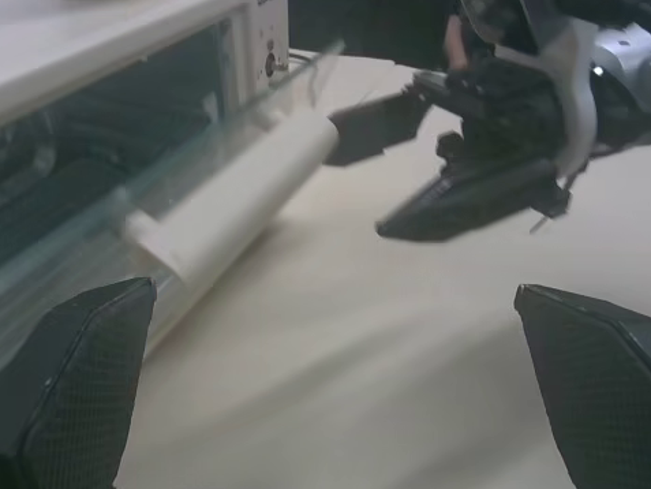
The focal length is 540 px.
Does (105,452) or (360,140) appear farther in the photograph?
(360,140)

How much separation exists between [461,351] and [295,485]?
0.13m

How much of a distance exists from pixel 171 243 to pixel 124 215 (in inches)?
0.85

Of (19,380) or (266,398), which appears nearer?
(19,380)

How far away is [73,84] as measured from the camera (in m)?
0.19

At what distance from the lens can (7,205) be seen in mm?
348

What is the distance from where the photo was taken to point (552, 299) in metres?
0.09

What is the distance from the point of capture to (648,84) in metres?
0.25

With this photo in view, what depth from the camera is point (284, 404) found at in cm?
28.5

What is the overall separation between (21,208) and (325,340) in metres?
0.22

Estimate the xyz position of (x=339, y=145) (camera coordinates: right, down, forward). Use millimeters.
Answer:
(8, -58, 320)

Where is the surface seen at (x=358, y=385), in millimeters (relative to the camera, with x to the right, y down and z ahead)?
(18, 78, 296)

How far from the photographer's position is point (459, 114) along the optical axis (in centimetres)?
25.8

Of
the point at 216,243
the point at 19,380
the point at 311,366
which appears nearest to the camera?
the point at 19,380

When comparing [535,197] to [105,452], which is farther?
[535,197]

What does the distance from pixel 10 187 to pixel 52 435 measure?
35.6 centimetres

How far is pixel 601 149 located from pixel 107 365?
0.24 meters

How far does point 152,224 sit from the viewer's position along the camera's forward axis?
20.0 centimetres

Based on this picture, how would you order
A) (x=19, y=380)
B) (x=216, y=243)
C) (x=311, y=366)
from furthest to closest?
(x=311, y=366)
(x=216, y=243)
(x=19, y=380)

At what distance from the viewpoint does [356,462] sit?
0.845ft

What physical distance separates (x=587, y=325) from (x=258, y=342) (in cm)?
25.6

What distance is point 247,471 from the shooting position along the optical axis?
252 mm

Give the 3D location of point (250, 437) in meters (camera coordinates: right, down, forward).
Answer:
(-0.038, 0.098, 0.268)
